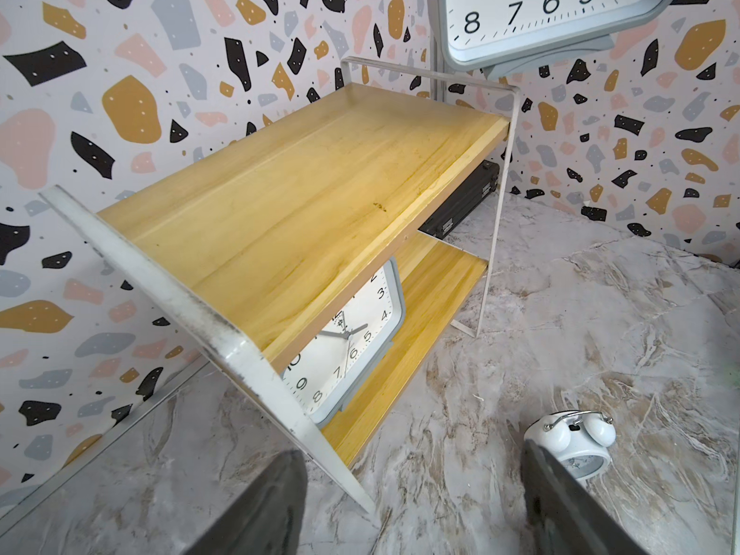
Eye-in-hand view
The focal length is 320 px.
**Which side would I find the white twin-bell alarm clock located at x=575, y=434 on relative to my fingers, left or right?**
Right

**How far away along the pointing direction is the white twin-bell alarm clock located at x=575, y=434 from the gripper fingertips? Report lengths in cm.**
17.9 centimeters

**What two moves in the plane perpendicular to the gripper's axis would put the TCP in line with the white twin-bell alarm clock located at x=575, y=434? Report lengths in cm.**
Right: 17.8 centimeters; down: 20.8 centimeters

